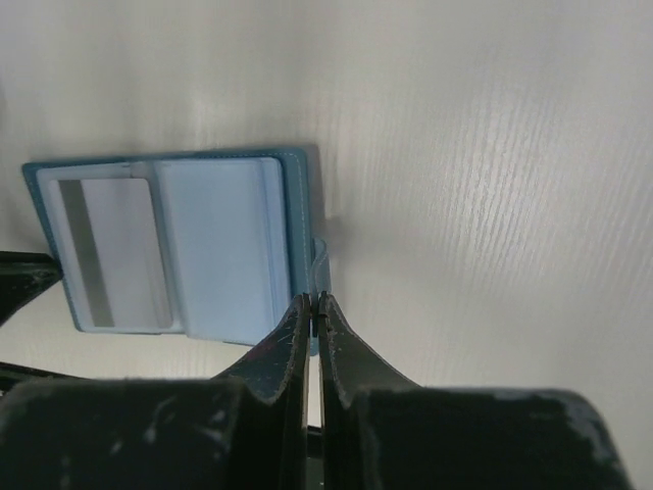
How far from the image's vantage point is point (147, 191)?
19.9 centimetres

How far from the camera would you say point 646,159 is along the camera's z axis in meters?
0.171

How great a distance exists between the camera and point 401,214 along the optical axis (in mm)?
195

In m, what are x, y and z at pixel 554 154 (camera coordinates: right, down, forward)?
(0.101, -0.042, 0.176)

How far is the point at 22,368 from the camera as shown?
0.266 meters

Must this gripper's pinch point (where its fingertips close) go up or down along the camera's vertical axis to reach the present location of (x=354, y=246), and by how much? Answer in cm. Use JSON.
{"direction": "up", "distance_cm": 2.1}

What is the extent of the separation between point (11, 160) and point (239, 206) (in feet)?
0.456

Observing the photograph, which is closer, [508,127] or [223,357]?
[508,127]

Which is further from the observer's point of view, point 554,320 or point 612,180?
point 554,320

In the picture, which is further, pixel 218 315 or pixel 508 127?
pixel 218 315

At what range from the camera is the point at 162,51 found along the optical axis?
0.188m

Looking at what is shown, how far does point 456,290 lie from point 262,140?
0.401 ft

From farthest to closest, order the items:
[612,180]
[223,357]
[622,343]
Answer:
[223,357] → [622,343] → [612,180]

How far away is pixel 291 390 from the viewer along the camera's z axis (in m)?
0.069

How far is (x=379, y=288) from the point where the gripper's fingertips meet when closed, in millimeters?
67

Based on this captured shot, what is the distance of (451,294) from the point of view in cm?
20.4

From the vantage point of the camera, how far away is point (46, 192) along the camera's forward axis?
0.209 meters

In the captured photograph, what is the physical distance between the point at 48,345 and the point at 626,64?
1.135 feet

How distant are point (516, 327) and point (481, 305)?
22 mm

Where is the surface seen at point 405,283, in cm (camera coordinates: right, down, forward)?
(4.1, 1.8, 20.6)

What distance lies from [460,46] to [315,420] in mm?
159

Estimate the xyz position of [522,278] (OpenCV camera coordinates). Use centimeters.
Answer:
(9.7, 1.5, 19.5)

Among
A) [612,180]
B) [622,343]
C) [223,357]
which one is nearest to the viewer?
[612,180]

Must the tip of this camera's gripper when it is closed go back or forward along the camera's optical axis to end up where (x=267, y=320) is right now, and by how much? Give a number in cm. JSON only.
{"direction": "forward", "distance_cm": 5.5}

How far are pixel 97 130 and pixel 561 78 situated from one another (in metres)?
0.221

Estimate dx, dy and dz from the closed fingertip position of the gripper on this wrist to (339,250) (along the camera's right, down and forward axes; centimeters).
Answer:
(1.0, -1.9, 5.7)

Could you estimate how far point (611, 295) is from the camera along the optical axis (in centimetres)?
19.1
